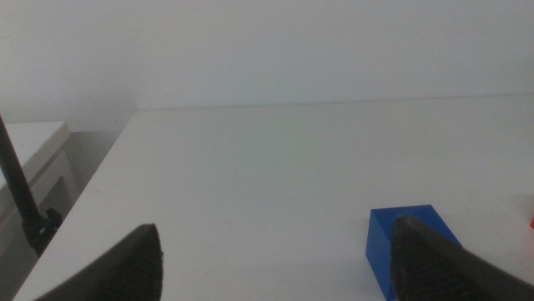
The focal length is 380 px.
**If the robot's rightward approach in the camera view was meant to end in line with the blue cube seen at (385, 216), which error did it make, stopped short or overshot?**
stopped short

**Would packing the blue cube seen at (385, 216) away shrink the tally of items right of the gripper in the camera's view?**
yes

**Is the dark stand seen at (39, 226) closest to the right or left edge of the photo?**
left

